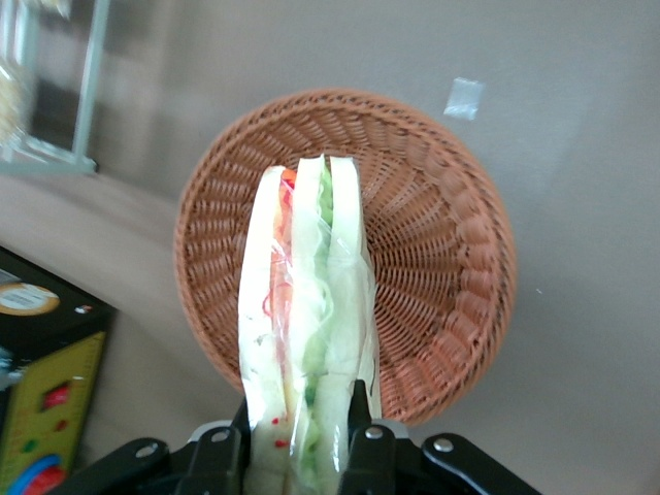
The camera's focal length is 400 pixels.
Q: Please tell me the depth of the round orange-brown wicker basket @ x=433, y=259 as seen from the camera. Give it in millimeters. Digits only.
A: 355
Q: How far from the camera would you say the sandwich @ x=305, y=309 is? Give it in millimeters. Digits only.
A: 133
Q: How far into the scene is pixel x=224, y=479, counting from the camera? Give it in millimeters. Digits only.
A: 89
